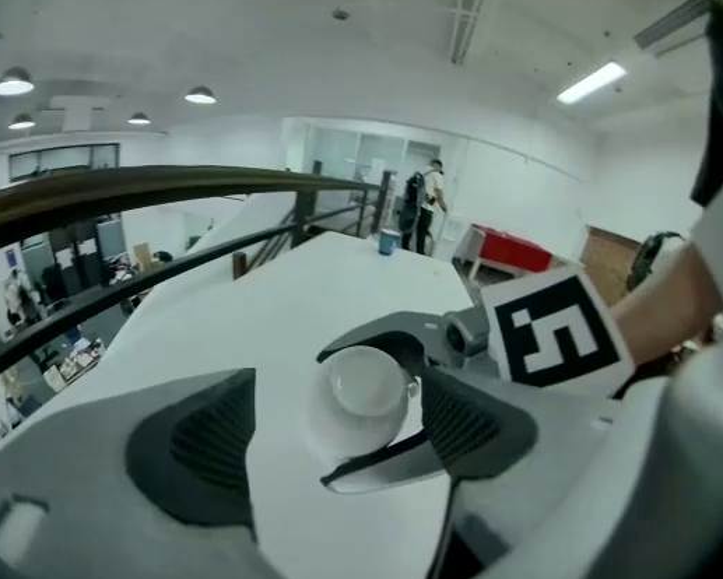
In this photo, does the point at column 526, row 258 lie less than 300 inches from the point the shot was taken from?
Yes
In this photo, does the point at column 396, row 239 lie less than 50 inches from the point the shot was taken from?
Yes
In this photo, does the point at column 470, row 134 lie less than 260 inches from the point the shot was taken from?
Yes
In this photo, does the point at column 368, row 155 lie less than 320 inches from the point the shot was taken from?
Yes
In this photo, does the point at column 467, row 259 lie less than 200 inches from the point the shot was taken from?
Yes
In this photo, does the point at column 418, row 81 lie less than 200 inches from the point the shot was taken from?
Yes
